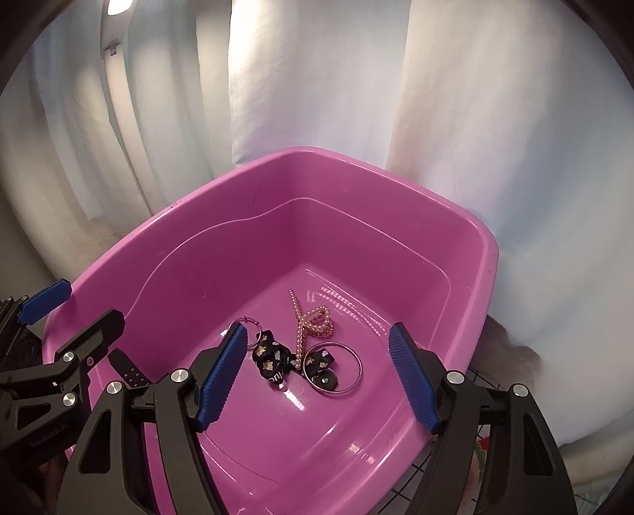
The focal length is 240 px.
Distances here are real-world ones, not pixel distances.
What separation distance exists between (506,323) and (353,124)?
0.289 m

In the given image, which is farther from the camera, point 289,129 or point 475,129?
point 289,129

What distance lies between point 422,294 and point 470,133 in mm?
178

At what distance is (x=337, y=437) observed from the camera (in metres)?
0.229

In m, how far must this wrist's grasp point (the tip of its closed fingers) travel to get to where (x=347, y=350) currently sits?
0.190

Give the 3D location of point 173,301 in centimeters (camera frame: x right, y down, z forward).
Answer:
(-16.3, 3.7, 23.9)

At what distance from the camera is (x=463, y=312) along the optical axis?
12.8cm

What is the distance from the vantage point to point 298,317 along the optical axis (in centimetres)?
32.0

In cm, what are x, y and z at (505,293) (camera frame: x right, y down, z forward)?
(20.5, 2.7, 21.0)

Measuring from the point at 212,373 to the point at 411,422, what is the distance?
0.276 ft

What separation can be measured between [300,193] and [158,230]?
6.85 inches

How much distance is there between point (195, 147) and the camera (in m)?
0.349

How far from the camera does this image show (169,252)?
8.41 inches

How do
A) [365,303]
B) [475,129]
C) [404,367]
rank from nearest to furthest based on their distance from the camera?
1. [404,367]
2. [475,129]
3. [365,303]

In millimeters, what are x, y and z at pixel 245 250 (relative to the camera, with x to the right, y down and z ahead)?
(-89, -22, 293)

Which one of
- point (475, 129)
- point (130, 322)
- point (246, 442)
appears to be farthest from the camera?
point (246, 442)

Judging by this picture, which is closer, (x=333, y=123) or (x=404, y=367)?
(x=404, y=367)

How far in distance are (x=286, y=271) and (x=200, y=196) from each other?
188mm

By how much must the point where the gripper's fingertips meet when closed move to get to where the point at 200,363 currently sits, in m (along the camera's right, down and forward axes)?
(-0.045, -0.001, -0.051)

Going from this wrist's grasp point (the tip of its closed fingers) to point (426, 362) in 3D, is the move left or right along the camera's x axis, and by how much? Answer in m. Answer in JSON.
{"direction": "right", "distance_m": 0.040}

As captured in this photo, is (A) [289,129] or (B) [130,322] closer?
(B) [130,322]

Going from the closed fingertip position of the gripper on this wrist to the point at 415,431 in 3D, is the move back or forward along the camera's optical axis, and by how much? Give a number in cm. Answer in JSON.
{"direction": "back", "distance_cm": 4.7}

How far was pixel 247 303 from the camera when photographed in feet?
1.109

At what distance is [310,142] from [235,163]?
9.2 cm

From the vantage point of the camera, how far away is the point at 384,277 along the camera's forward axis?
0.291 m

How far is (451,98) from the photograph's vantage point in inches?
5.17

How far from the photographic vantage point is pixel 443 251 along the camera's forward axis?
0.706 feet
